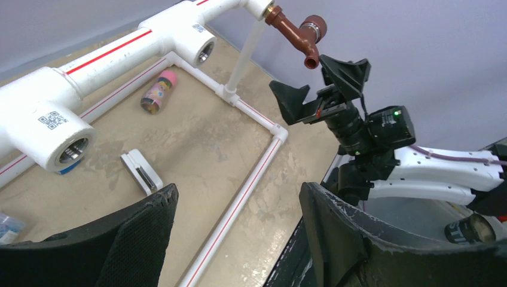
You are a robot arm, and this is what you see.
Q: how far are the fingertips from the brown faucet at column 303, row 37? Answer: 273 mm
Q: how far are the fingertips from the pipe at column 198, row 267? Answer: 416 mm
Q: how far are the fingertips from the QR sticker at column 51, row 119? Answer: 126 mm
